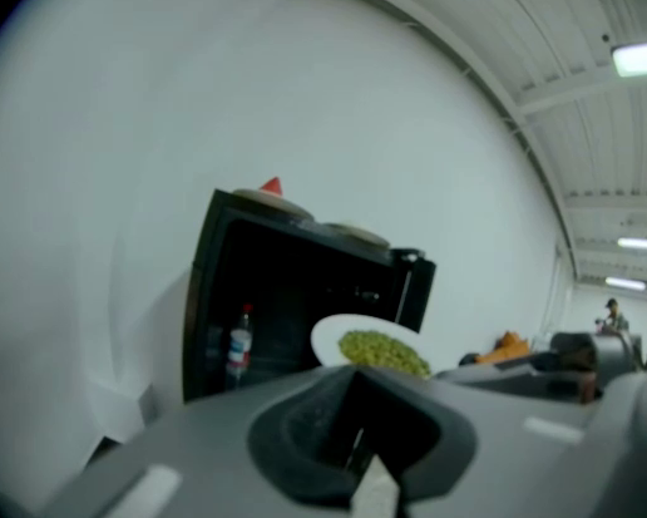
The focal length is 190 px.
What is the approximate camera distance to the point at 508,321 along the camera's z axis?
1.141 meters

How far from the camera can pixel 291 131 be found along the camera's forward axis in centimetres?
62.5

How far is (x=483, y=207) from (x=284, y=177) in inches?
47.51

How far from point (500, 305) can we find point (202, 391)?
70.88 inches

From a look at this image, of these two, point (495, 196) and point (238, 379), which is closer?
point (238, 379)

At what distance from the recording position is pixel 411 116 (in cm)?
77.8

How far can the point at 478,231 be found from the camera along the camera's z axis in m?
0.938

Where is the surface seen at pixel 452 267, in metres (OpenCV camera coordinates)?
(0.684, 0.039, 0.867)

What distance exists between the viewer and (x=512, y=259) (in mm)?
1106

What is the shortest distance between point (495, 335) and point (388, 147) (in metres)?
1.613

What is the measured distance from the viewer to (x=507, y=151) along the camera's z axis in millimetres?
1078

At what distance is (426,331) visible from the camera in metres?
0.830

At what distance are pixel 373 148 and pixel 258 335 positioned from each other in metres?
0.828

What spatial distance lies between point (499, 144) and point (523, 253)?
1028 millimetres

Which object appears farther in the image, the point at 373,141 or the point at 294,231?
the point at 373,141

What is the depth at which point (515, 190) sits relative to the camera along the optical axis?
111.7 centimetres

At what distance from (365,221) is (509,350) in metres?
1.375

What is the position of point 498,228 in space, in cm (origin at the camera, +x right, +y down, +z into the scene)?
(124.9, -24.7, 101.9)

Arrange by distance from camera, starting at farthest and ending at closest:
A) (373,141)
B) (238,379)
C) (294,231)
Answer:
(373,141) → (238,379) → (294,231)

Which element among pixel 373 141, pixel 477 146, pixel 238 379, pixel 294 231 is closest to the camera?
pixel 294 231

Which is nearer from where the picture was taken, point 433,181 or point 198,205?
point 198,205

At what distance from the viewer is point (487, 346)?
1043 millimetres

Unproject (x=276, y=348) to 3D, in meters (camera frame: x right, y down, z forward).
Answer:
(-0.162, 0.291, 0.587)
